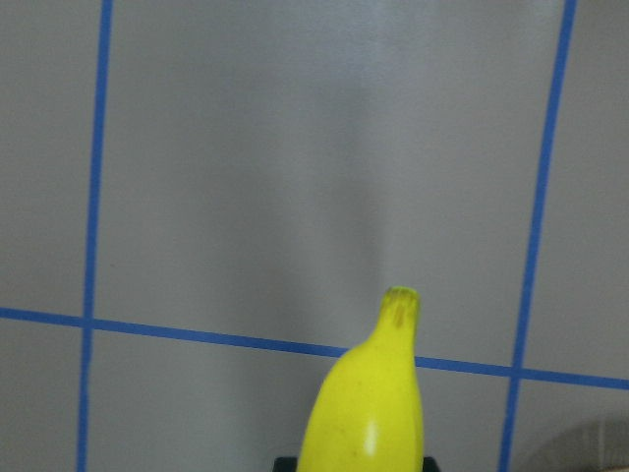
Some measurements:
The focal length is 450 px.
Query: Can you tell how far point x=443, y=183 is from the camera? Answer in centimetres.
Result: 37.8 centimetres.
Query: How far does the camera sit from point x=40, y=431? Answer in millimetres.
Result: 417 millimetres.
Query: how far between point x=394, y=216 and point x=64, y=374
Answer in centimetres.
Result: 32.7 centimetres.
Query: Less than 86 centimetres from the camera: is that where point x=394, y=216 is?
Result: Yes.
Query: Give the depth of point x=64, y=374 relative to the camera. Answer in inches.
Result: 16.1 inches.
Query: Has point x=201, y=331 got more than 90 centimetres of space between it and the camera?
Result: No.
